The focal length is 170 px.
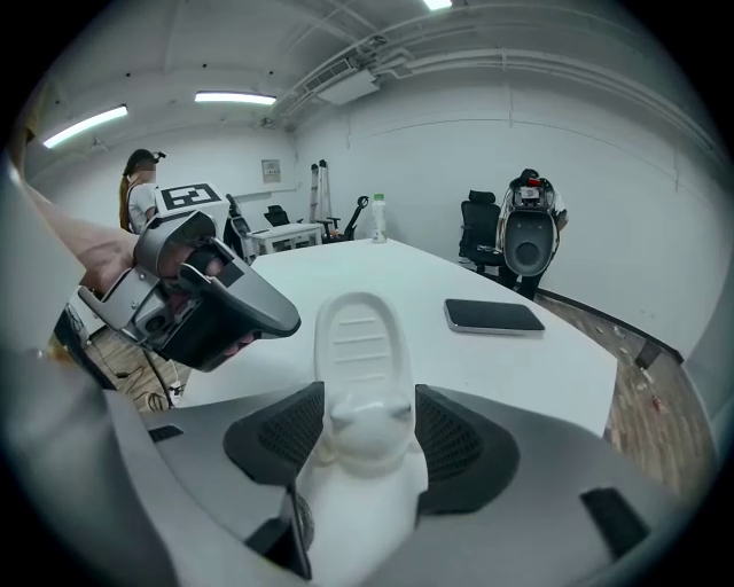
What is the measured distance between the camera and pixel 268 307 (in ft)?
0.382

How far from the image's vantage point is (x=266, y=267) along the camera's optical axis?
532 millimetres

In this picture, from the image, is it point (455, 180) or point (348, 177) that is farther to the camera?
point (348, 177)

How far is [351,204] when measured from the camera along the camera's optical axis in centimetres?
300.6

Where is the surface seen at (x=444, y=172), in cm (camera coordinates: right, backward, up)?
(101.8, -190.2, 169.8)

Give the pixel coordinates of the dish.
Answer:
(360, 343)

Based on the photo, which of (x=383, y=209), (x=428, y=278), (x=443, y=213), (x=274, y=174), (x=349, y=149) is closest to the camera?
(x=428, y=278)

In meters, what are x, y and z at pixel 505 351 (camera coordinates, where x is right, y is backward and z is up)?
(0.184, -0.191, -0.071)

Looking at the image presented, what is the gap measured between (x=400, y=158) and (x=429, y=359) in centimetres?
292.1

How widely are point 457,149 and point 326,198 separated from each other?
2.557 m

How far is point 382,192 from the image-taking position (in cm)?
255.0

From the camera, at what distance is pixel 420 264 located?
1.588 feet

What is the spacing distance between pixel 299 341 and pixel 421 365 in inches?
6.70

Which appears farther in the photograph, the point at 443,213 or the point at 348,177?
the point at 348,177

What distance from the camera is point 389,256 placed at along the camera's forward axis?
56.1 centimetres

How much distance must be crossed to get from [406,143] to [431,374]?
117.25 inches

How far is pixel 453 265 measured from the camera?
1.546 feet

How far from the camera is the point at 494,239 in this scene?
5.858ft
